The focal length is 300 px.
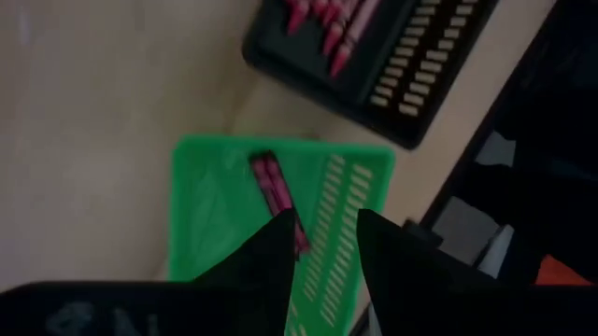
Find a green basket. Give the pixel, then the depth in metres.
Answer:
(219, 187), 0.191 metres

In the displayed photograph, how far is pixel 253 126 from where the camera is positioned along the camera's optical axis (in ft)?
0.61

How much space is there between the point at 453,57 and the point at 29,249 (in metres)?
0.26

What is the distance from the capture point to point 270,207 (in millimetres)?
205

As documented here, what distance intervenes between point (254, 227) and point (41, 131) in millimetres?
129

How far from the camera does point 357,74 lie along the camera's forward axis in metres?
0.20

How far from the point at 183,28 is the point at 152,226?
11.7 cm

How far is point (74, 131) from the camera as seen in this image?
0.499 ft

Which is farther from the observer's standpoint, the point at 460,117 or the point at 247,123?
the point at 460,117

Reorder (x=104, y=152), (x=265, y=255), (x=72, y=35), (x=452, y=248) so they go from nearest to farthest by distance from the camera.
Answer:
(x=265, y=255), (x=72, y=35), (x=104, y=152), (x=452, y=248)

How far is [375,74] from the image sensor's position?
7.96 inches

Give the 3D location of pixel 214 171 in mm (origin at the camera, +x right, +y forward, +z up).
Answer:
(-53, 186, 0)

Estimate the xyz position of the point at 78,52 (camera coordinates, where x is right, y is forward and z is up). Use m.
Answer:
(-0.105, 0.142, 0.056)

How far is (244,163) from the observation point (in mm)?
192

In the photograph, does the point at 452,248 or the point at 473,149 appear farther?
the point at 452,248

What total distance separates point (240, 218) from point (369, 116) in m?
0.11

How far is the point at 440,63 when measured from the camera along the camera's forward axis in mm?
172

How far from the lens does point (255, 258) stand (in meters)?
0.07
